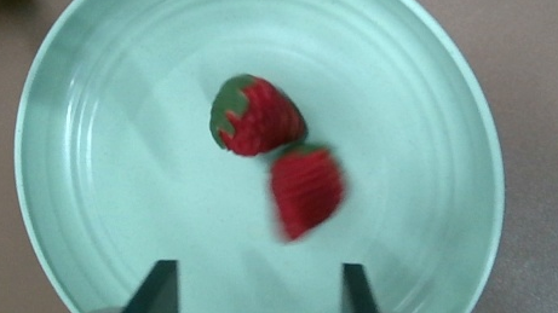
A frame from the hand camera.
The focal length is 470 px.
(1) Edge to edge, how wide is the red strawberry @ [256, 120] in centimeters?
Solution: Roughly 3.1 cm
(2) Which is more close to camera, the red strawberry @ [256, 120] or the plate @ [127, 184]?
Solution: The red strawberry
